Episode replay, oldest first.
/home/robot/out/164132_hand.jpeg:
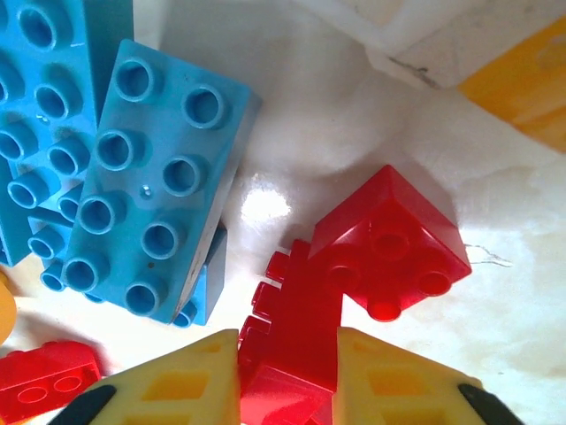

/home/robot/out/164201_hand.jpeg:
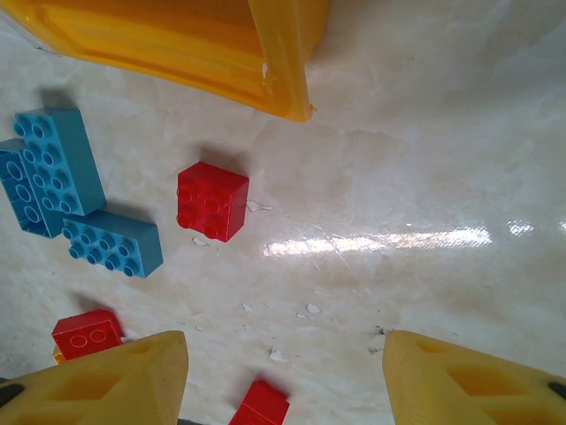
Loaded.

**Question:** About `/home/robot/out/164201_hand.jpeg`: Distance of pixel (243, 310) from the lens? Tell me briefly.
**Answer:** 23.4 cm, roughly.

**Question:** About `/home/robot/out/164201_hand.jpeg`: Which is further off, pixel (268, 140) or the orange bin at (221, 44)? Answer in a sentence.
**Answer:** Pixel (268, 140) is the farther one.

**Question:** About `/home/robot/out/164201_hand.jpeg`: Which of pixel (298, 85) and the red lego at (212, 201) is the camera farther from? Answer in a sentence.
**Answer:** The red lego at (212, 201) sits farther back.

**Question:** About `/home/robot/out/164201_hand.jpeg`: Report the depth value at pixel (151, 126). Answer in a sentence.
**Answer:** That's 19.4 cm.

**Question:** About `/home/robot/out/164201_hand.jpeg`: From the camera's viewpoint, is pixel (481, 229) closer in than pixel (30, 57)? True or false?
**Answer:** true

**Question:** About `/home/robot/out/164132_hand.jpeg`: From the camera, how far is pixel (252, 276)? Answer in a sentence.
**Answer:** I'd say 13.4 cm.

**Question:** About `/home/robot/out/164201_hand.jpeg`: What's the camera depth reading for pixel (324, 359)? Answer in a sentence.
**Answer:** It's about 22.7 cm away.

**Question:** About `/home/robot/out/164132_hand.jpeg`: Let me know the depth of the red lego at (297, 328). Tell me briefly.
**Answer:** Estimated at 8.9 cm.

